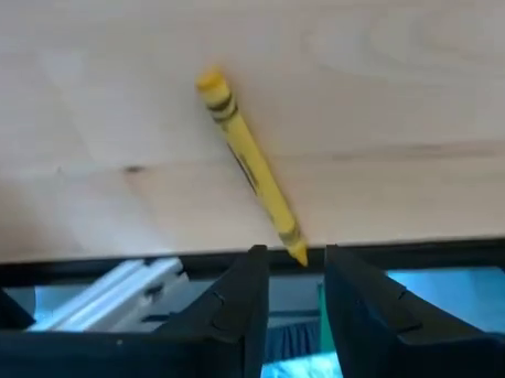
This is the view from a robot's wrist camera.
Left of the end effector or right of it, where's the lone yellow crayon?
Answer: left
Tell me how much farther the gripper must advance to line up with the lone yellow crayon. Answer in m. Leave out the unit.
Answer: 0.022
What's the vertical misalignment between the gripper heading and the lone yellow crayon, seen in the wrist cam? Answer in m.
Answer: up by 0.025
